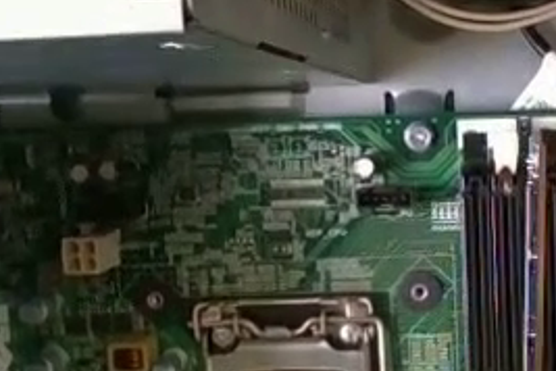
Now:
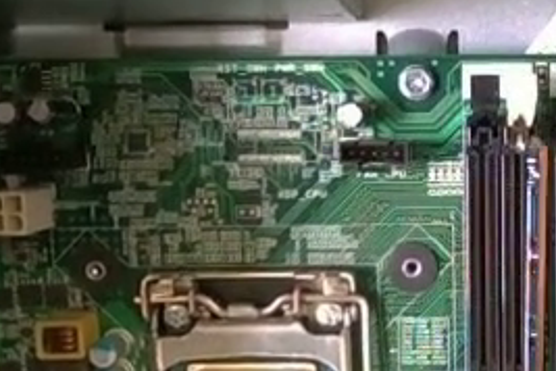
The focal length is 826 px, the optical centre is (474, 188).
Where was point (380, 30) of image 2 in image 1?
[387, 90]
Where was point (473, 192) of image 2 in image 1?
[469, 229]
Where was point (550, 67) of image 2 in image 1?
[532, 120]
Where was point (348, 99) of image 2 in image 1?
[362, 152]
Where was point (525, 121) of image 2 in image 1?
[510, 170]
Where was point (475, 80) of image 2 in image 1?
[467, 136]
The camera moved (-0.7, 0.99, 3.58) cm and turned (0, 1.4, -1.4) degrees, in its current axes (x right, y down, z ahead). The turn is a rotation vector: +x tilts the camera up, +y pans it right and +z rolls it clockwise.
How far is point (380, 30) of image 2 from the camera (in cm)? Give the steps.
Same point in image 1: (387, 90)
Lens distortion: small
Corrected for the turn = (387, 90) rotated by (0, -1.4, 1.4) degrees = (369, 87)
Parallax in y = 87 - 30 = 57 px
Pixels from centre = 87 - 188 = -101 px
Depth = (focal length * move down - pixels from centre * move ahead) / parallax = (826 * 0.99 - (-101) * 3.58) / 57 = (817.74 - (-361.58)) / 57 = 1179.32 / 57 = 20.7 cm
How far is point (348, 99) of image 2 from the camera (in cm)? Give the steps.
Same point in image 1: (362, 152)
Lens distortion: small
Corrected for the turn = (362, 152) rotated by (0, -1.4, 1.4) degrees = (342, 149)
Parallax in y = 149 - 99 = 50 px
Pixels from centre = 149 - 188 = -39 px
Depth = (focal length * move down - pixels from centre * move ahead) / parallax = (826 * 0.99 - (-39) * 3.58) / 50 = (817.74 - (-139.62)) / 50 = 957.36 / 50 = 19.1 cm
